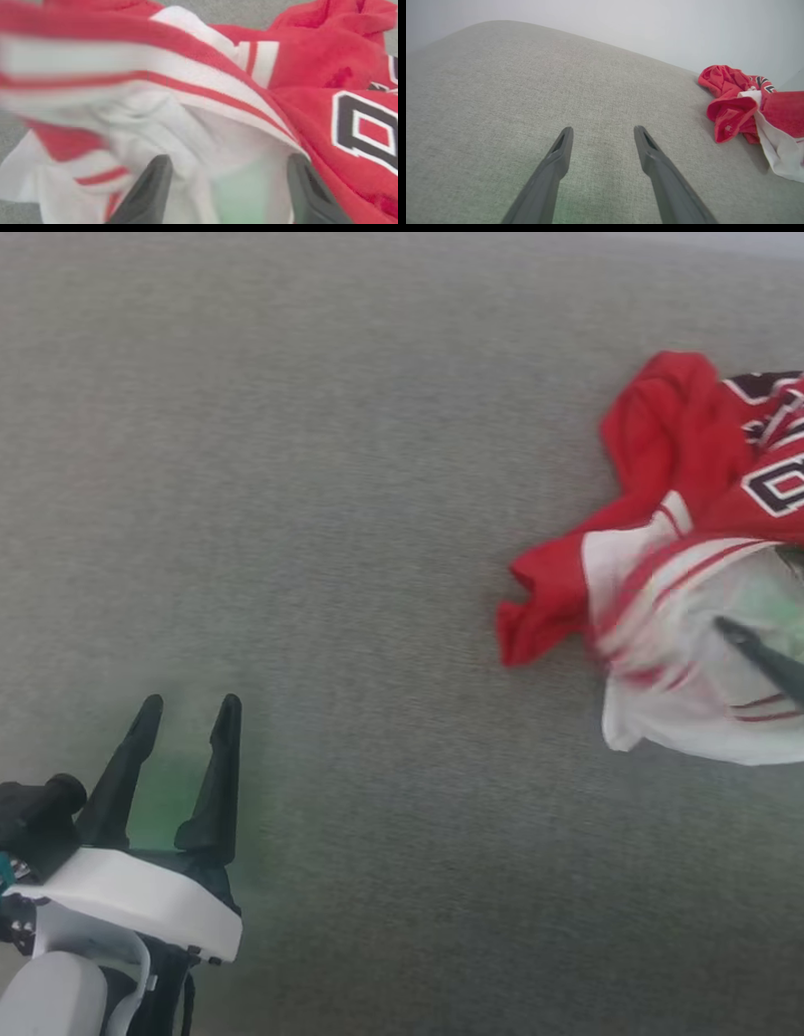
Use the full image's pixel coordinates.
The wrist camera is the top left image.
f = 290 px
1. Now determine: the point at x=348, y=112 or the point at x=151, y=205, which is farther from the camera?
point at x=348, y=112
2. Is it more than 8.1 cm from the camera to the point at x=2, y=190?
Yep.
3. Checking: how far is the garment at x=376, y=136 from my camera right now (cm)? No need to be exact. Just the number.
11
4. Find the distance between the point at x=312, y=206 and the camera. [cm] No need to be exact. Just the number.
8
5. Report the depth value at the point at x=333, y=103. [cm] No need to be exact. Just the number.
12
6. Taking 7.7 cm as the threshold, is the point at x=337, y=32 beyond it from the camera?
Yep.
7. Tell me the distance from the viewpoint to the point at x=156, y=193. [cm] No need to be exact. Just the number.
9
8. So how far is the garment at x=376, y=136 from the point at x=156, y=193 (cm)? No need to be exact. Just the number.
9
